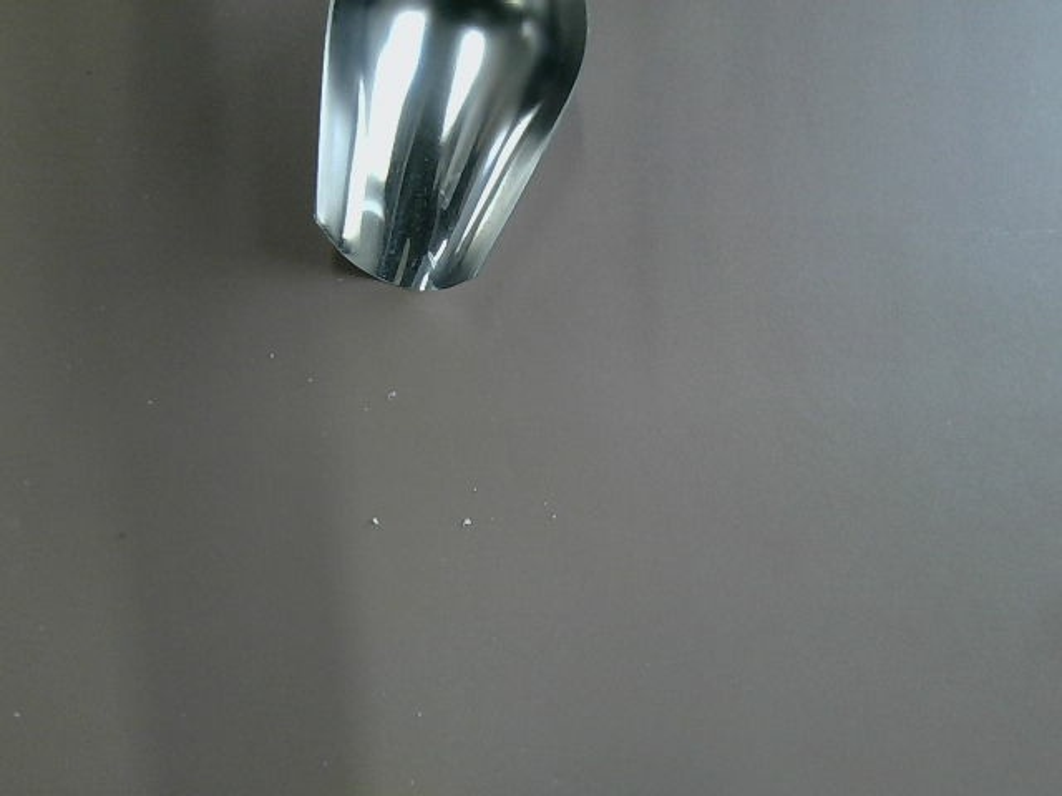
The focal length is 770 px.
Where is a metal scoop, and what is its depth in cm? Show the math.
Location: (443, 92)
Endpoints: (321, 136), (545, 147)
Span in pixels = sqrt((545 - 321)**2 + (147 - 136)**2) = 224 px
Actual span ~ 8.6 cm
Distance from the camera = focal length * actual span / span in pixels = 770 * 8.6 / 224 = 29.6 cm
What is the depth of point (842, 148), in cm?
33.5
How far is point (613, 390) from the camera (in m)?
0.334
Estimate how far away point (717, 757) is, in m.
0.344
